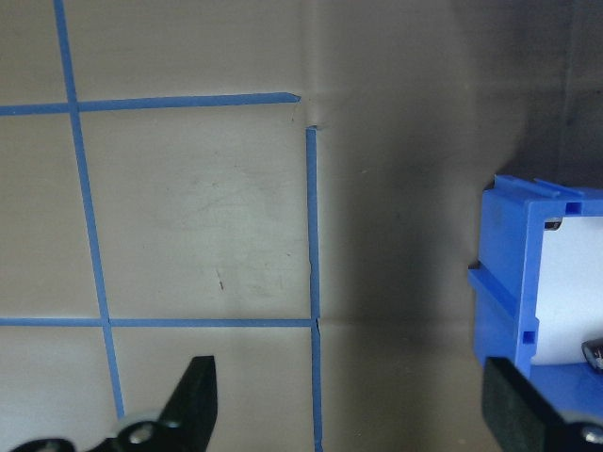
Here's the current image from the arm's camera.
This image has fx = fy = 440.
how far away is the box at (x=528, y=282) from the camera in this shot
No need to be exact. That's 31 centimetres.
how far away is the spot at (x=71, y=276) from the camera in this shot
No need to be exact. That's 49 centimetres.
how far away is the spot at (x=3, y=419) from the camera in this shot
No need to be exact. That's 54 centimetres.
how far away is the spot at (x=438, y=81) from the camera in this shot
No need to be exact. That's 41 centimetres.
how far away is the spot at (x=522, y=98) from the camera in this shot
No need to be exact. That's 40 centimetres.
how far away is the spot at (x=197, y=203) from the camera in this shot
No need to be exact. That's 45 centimetres.
